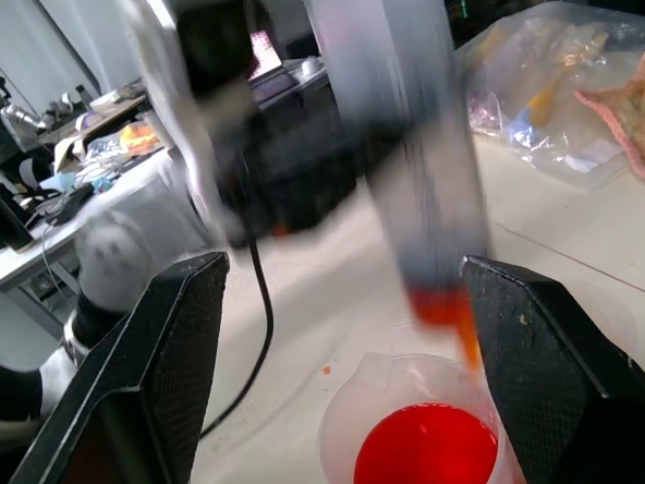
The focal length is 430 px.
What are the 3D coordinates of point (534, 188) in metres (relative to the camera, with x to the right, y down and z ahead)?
(0.239, -0.061, 0.493)

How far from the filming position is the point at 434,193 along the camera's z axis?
14.1cm

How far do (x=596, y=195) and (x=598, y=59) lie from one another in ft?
0.87

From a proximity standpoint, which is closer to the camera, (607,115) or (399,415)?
(399,415)

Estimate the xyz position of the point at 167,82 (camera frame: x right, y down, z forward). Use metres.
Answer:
(-0.056, -0.058, 0.155)

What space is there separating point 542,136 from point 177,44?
1.620 ft

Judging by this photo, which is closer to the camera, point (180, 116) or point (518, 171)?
point (180, 116)

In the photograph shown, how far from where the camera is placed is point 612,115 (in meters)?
0.48

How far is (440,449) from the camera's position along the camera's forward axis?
0.25 meters

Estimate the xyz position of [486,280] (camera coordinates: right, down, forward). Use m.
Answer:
(0.034, 0.008, 0.089)

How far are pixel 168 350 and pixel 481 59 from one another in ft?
2.43

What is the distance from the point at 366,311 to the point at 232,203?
28.6cm

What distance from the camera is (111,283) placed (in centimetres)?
24.4

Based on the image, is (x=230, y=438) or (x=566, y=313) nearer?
(x=566, y=313)

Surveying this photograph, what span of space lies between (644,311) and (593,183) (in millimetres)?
178

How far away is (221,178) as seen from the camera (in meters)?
0.17

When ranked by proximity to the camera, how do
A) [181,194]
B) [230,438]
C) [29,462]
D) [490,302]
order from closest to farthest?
1. [29,462]
2. [490,302]
3. [181,194]
4. [230,438]

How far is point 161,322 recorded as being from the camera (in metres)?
0.07

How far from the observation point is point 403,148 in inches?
5.42

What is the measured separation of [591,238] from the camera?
1.335ft

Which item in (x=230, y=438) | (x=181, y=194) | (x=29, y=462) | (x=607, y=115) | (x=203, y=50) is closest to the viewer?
(x=29, y=462)

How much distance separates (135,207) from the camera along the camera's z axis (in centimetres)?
23.1

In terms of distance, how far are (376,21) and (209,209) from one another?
0.315ft
